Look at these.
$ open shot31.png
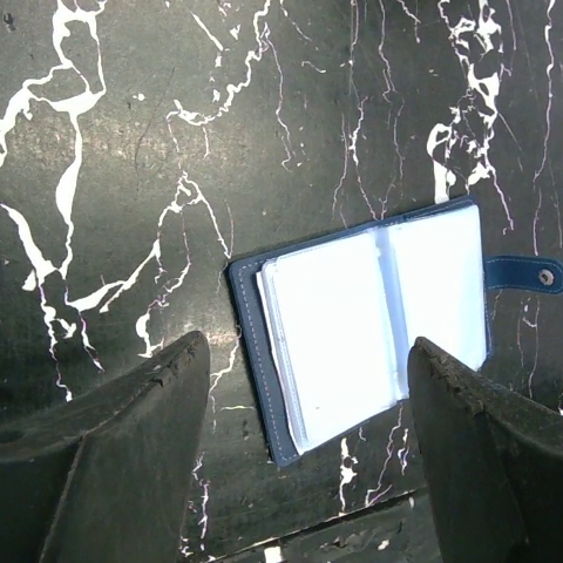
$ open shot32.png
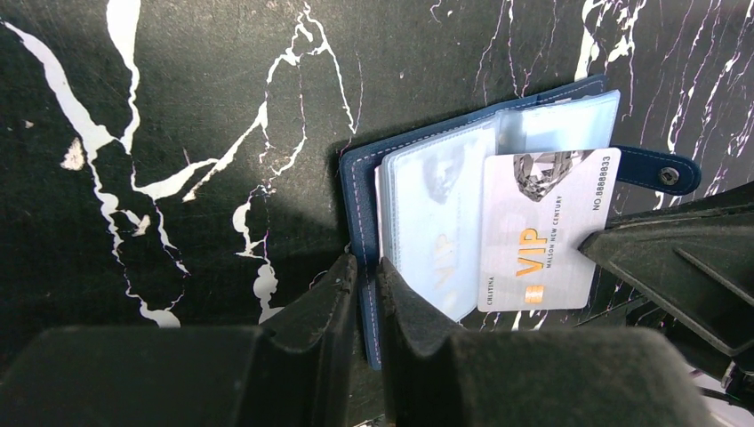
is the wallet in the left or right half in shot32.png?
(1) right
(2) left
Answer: 1
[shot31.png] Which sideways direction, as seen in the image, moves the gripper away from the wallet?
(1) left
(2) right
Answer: 1
